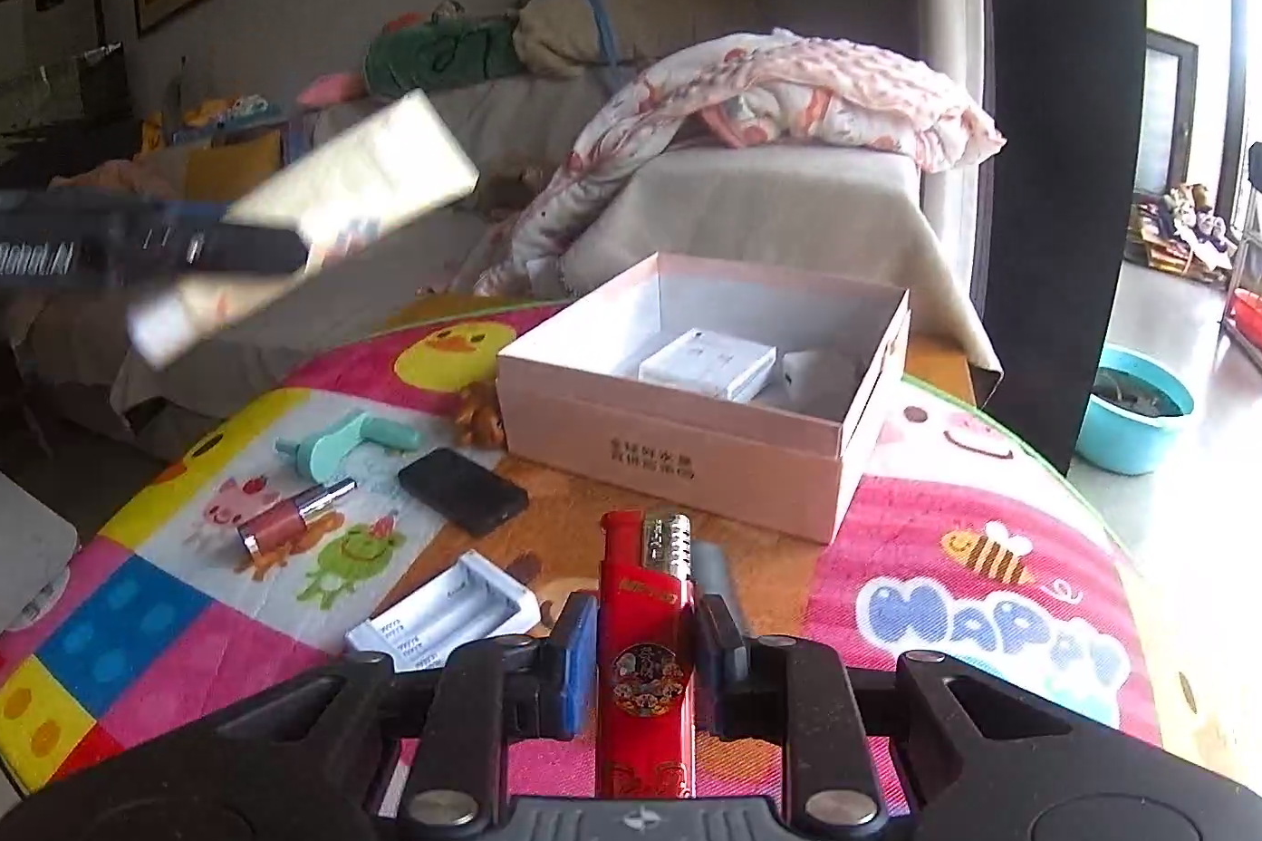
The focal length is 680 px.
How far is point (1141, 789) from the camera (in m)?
0.049
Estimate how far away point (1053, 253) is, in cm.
89.6
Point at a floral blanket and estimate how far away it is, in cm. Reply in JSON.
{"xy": [776, 91], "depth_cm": 52.6}
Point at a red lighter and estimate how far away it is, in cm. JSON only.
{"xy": [644, 653], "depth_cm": 11.4}
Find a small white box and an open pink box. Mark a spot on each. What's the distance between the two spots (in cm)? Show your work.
Small white box: pixel (710, 366), depth ≈ 43.2 cm
Open pink box: pixel (686, 462), depth ≈ 33.7 cm
Offset across the image ≈ 6.4 cm
Depth offset = 43.2 − 33.7 = 9.5 cm
Straight-line distance = √(offset across the image² + depth offset²) = √(6.4² + 9.5²) = 11.5 cm
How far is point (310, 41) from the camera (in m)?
1.461
